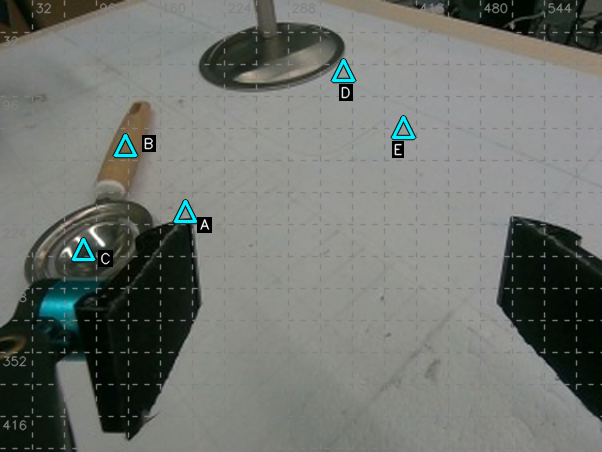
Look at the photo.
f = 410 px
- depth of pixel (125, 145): 0.295 m
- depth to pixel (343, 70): 0.373 m
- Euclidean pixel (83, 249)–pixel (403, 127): 0.229 m
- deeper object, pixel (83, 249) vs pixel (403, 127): pixel (403, 127)
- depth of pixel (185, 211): 0.264 m
